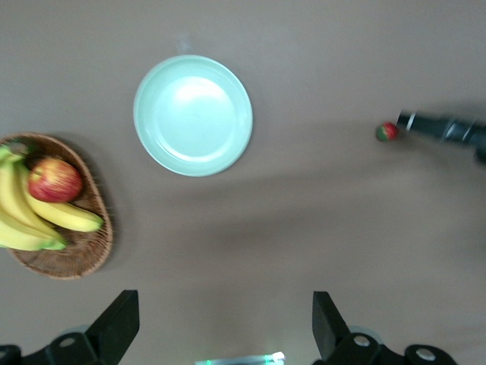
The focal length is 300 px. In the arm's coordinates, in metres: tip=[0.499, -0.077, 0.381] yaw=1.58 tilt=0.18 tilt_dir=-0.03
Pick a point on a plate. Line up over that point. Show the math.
Plate: pixel (194, 114)
Spot straight below the gripper: (240, 163)
Error right in the picture: about -0.079 m
Error up in the picture: about 0.089 m
Picture right, in the arm's axes = (cos(yaw), sin(yaw)) = (cos(1.58), sin(1.58)) = (-0.009, 1.000)
Picture up, in the arm's axes = (-sin(yaw), cos(yaw)) = (-1.000, -0.009)
Move = error right * picture right + error up * picture up = -0.079 * (-0.009, 1.000) + 0.089 * (-1.000, -0.009) = (-0.088, -0.080) m
Target = tip + move = (0.499, -0.077) + (-0.088, -0.080) = (0.411, -0.157) m
Distance to move = sqrt((-0.088)^2 + (-0.080)^2) = 0.119 m
Lined up before the move (within 0.02 m)? 0.119 >= 0.02, so no
